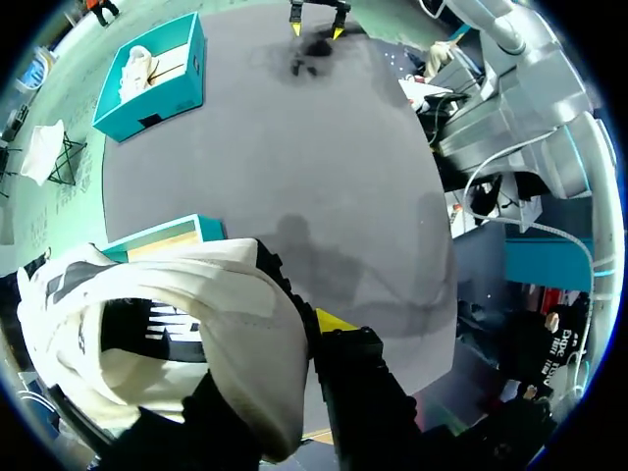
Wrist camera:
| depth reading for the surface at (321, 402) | 468 mm |
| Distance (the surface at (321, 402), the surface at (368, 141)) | 755 mm |
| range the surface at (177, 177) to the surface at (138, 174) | 133 mm |
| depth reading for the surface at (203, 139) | 428 mm |
